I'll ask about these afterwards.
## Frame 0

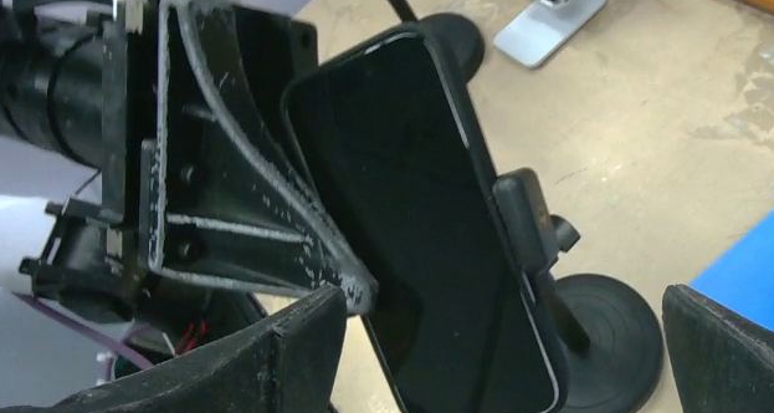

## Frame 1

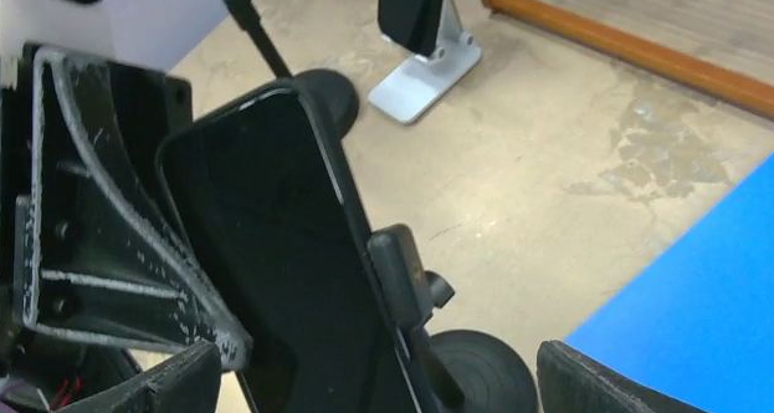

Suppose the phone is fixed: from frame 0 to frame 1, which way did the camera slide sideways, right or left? Right.
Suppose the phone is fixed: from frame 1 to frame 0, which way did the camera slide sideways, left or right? Left.
